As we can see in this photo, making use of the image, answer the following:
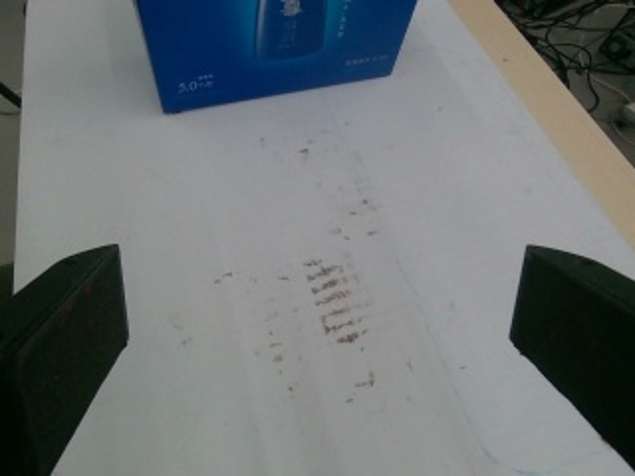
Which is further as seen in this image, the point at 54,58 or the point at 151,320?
the point at 54,58

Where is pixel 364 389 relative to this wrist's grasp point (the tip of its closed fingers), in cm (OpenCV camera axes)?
(3.4, 10.1, 19.7)

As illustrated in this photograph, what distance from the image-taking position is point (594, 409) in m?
0.082

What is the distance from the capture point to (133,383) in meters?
0.290

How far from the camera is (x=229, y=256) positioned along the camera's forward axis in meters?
0.346

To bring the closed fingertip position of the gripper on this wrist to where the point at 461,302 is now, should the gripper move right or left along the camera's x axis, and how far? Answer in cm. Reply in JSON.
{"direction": "right", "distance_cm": 11.4}

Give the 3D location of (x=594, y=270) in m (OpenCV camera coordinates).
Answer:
(0.052, 0.006, 0.086)

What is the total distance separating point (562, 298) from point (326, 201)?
30.4 centimetres

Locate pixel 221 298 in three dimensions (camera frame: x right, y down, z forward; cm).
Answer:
(-7.5, 4.7, 32.9)

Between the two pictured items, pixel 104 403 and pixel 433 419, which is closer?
pixel 104 403

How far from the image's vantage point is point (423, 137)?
436 millimetres

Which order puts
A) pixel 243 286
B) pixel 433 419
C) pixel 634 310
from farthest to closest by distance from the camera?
pixel 243 286 → pixel 433 419 → pixel 634 310

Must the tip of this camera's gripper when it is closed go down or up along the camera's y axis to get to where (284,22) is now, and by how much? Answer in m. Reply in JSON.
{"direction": "up", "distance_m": 0.193}

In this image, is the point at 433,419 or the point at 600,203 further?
the point at 600,203

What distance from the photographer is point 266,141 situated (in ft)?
1.346

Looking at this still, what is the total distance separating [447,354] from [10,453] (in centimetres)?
31.2

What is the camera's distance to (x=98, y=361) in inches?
3.05

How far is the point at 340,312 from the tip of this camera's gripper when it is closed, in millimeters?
229

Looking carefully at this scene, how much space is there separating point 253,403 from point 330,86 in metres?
0.324

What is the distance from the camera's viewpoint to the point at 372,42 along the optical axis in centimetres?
42.5

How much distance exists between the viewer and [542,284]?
91mm

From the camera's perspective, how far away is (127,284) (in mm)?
325

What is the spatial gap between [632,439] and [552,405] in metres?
0.286

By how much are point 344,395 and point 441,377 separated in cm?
7.3

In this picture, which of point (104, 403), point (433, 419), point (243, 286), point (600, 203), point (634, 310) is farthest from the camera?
point (600, 203)

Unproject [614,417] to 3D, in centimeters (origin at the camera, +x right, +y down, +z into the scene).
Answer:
(5.0, 3.0, 7.8)

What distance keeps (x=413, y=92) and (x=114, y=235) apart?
1.096 ft
